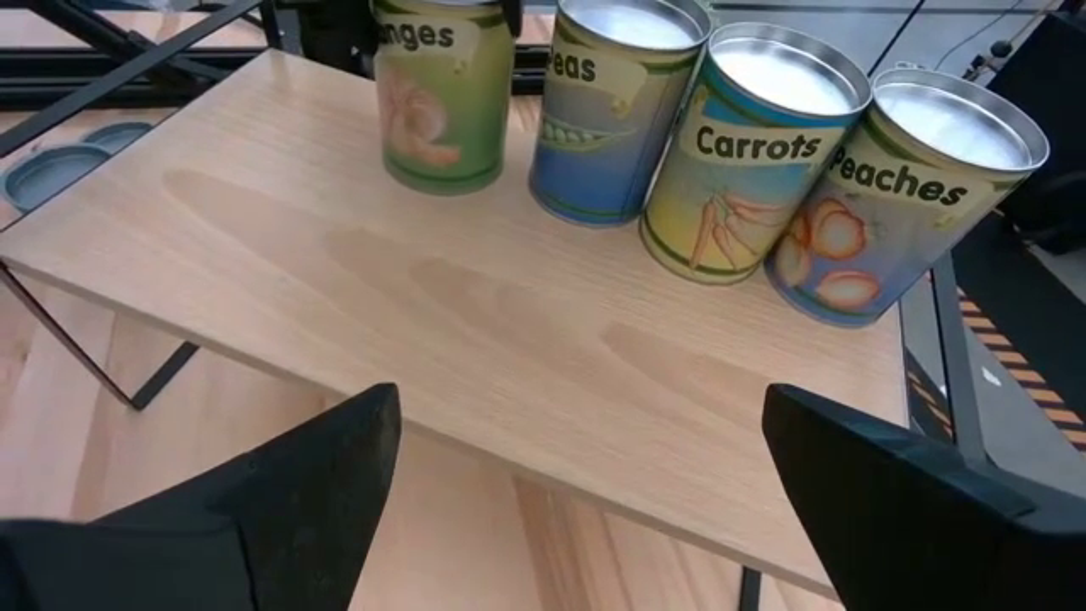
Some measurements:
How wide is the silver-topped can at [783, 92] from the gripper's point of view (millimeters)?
60

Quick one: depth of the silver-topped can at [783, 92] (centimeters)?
20.8

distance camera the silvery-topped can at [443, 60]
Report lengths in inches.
9.1

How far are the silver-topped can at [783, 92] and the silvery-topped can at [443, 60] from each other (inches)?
5.4

